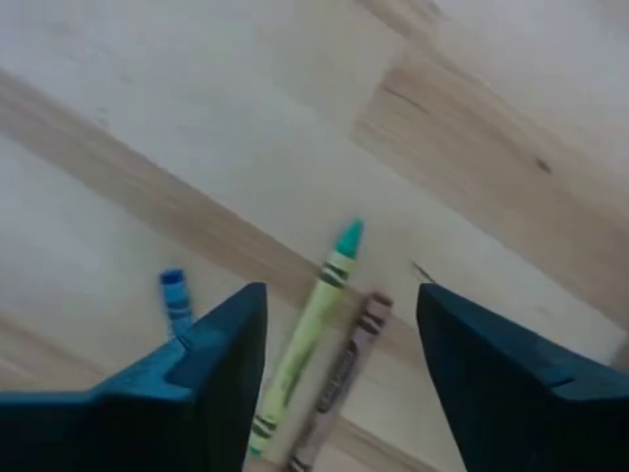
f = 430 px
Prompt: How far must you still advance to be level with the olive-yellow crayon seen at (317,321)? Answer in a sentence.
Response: Along where the gripper points, the separation between its tips and the olive-yellow crayon seen at (317,321) is 4.1 centimetres.

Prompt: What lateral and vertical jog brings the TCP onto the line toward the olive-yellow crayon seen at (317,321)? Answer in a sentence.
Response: Depth aside, aligning with the olive-yellow crayon seen at (317,321) needs a move of 1.0 centimetres left and 3.0 centimetres down.

